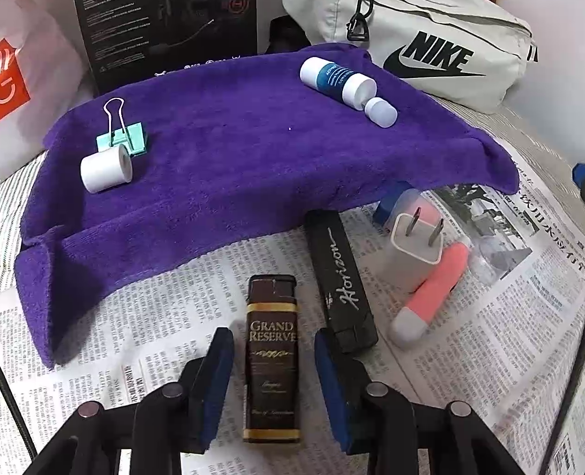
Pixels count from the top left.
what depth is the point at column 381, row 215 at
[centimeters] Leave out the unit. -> 15.9
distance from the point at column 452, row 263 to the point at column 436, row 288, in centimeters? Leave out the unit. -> 2.3
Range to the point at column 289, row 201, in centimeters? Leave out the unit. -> 14.5
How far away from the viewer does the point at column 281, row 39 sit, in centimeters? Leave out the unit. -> 35.6
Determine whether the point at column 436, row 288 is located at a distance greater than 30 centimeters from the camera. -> no
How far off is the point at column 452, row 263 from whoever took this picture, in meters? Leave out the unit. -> 0.141
